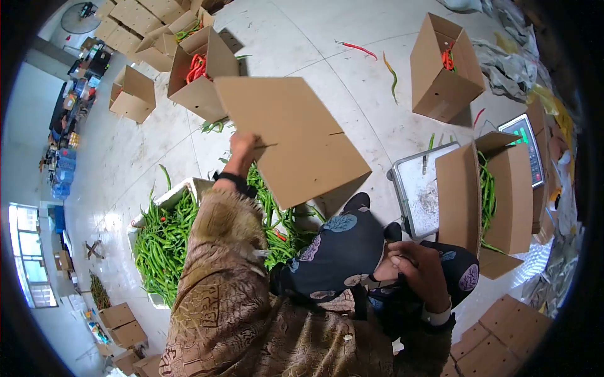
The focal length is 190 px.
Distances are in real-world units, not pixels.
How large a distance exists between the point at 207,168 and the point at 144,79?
4.549 ft

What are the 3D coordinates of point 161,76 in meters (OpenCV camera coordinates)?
(-1.064, -0.809, 1.109)

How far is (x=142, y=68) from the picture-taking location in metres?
1.233

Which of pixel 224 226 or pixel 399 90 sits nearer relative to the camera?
pixel 224 226

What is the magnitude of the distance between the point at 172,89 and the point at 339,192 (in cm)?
80.3

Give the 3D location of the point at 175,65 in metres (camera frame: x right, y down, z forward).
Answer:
(-0.529, -0.498, 0.629)

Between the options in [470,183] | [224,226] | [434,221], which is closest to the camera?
[224,226]

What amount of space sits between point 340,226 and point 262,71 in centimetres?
89.5

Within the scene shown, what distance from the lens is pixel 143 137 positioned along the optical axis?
1.076m

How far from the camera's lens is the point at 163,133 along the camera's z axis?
3.298 ft

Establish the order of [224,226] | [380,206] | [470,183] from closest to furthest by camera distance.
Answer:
1. [224,226]
2. [470,183]
3. [380,206]

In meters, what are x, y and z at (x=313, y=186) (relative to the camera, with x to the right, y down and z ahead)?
(0.049, 0.023, 0.517)

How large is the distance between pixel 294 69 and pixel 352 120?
1.263ft

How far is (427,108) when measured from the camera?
596 millimetres

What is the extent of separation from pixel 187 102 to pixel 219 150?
28.8cm

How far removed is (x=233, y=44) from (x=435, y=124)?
1217mm

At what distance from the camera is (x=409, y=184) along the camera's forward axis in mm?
595

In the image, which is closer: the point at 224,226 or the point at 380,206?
the point at 224,226

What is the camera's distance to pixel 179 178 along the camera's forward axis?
3.024 feet

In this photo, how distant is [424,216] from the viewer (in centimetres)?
56.7

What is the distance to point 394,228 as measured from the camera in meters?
0.640

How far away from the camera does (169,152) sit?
957mm

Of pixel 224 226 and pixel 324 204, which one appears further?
pixel 324 204
